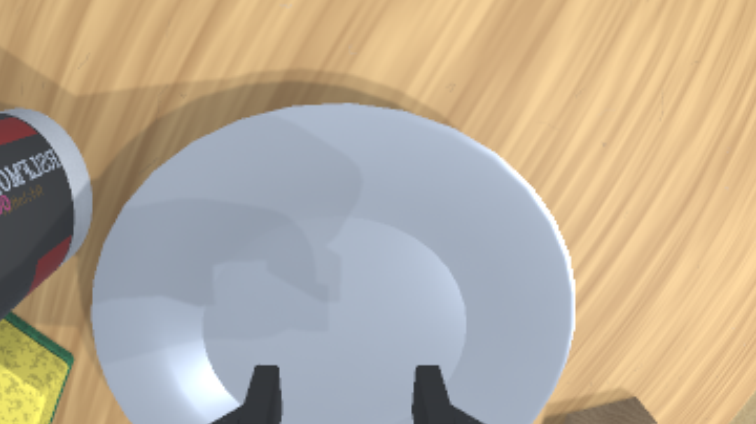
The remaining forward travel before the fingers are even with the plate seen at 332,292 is 4.0 cm.
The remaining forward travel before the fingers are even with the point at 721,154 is 5.1 cm.
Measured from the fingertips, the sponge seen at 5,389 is 14.6 cm away.
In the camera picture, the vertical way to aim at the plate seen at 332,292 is up.
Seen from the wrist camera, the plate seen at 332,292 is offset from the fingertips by 0.5 cm to the left.
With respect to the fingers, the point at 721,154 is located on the right.
